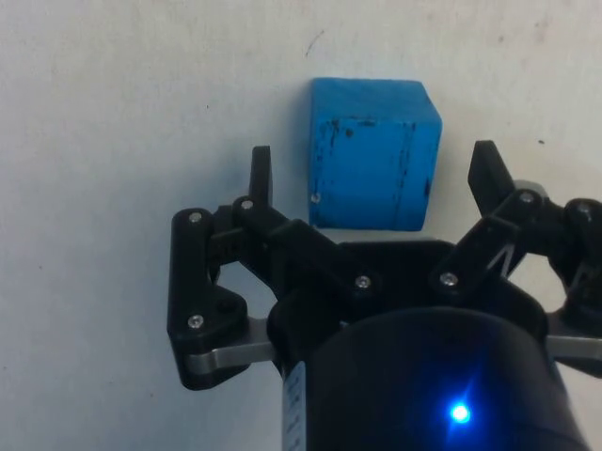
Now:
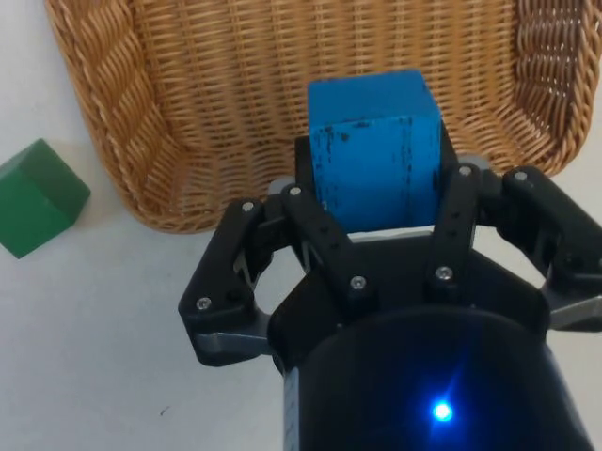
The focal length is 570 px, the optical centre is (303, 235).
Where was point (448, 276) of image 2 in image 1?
moved
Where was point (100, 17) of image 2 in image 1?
out of view
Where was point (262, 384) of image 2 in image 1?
hidden
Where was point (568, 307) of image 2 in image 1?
moved
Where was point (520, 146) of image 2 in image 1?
out of view
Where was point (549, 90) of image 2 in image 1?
out of view
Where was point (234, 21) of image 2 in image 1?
out of view
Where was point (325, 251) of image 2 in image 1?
moved
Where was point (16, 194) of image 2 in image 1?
out of view
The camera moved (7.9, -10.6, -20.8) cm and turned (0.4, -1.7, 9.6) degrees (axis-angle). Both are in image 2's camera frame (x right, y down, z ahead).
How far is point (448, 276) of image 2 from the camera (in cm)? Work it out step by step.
In image 1: it moved, so can't triangulate
Depth ≈ 13.4 cm
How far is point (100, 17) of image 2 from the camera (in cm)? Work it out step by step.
In image 1: out of view, so can't triangulate
Depth ≈ 32.5 cm
